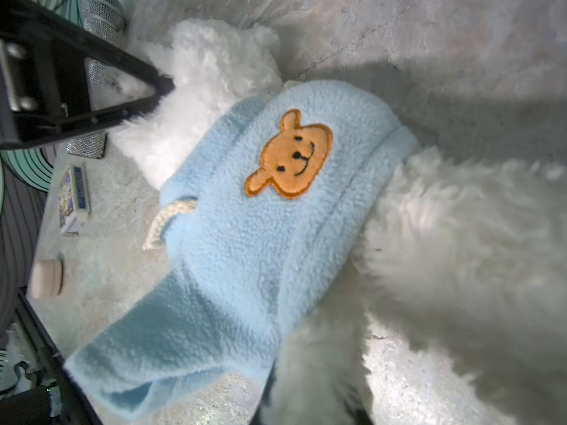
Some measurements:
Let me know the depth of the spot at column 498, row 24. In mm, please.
121
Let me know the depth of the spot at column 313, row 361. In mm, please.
65
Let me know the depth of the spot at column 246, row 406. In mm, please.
197
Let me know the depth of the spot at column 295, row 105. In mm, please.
109
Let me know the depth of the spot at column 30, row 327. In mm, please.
491
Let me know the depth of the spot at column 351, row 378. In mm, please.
63
